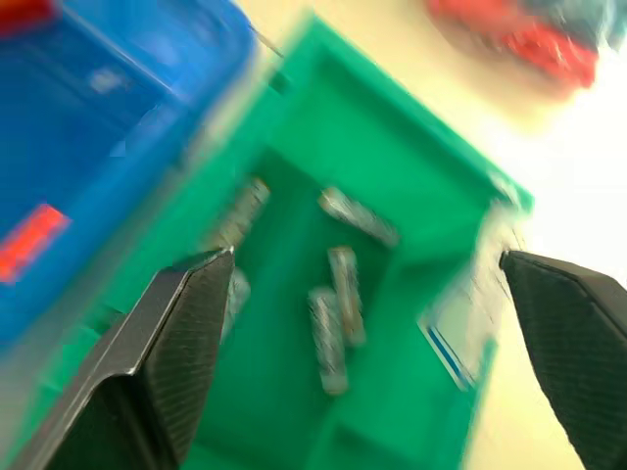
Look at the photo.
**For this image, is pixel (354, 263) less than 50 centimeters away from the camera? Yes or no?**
yes

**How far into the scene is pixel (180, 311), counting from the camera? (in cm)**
approx. 7 centimeters

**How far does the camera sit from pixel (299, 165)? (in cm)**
approx. 21 centimeters

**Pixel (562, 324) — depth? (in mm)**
approx. 75 millimeters

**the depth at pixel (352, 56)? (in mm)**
approx. 141 millimeters

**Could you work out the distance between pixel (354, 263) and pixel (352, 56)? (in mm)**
approx. 107 millimeters

